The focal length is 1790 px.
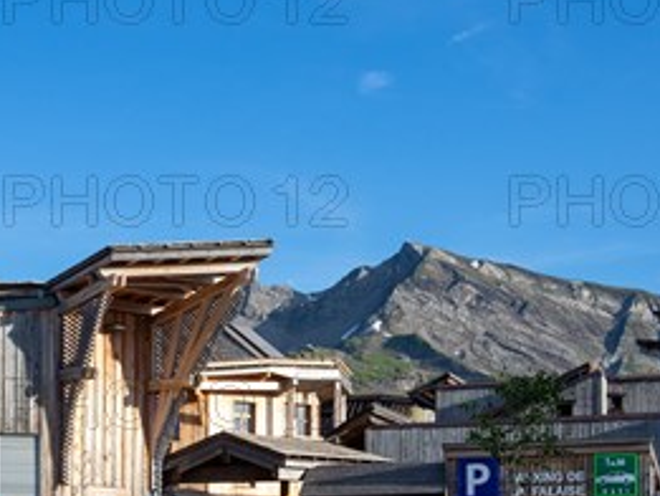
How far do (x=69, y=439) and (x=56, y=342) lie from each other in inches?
86.5

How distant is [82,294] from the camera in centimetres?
3947

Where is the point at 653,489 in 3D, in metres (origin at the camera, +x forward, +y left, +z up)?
(48.08, -8.63, -6.45)

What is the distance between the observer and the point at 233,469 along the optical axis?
162ft

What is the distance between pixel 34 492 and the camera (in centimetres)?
4018

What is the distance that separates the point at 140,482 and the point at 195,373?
290 centimetres

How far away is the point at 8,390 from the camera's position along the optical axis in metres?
40.1

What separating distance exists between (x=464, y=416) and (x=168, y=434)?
24.3 m

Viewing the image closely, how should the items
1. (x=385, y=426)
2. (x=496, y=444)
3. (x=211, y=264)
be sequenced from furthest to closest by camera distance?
1. (x=385, y=426)
2. (x=496, y=444)
3. (x=211, y=264)

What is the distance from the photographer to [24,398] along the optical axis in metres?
40.1

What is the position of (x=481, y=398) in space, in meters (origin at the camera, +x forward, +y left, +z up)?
(65.88, -5.56, -5.53)

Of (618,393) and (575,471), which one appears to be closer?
(575,471)

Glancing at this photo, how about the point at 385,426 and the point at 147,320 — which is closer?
the point at 147,320

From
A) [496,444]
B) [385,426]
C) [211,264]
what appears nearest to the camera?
[211,264]

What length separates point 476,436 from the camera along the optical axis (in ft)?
160

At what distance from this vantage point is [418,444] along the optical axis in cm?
5836

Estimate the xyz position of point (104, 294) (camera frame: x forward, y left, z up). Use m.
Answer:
(38.87, 4.91, -1.02)

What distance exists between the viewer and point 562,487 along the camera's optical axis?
47.7 metres

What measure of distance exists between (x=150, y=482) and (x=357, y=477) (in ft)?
31.4

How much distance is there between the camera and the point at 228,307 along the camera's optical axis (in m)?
42.2

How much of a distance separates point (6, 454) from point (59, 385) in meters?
1.94

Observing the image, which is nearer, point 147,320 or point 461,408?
point 147,320

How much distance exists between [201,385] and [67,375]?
53.8 ft
